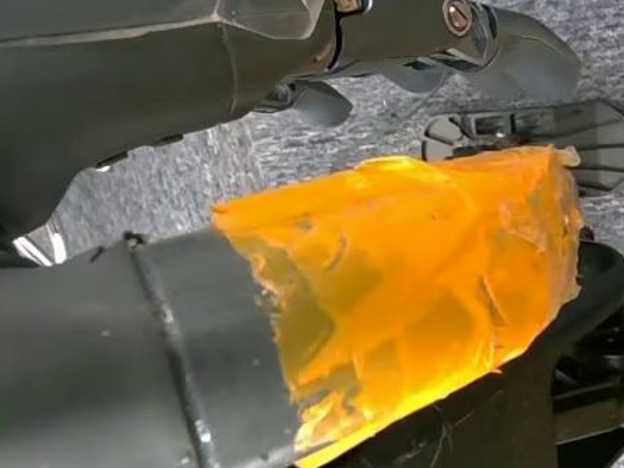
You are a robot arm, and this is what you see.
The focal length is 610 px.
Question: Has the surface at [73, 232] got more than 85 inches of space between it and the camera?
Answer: no

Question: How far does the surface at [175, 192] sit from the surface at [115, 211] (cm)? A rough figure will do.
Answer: 14 centimeters

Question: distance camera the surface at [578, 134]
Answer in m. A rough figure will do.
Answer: 0.59 meters

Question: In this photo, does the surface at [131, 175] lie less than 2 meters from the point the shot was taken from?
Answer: yes

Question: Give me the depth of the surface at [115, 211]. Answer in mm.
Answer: 1022 millimeters

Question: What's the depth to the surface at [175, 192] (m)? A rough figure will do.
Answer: 0.94 meters

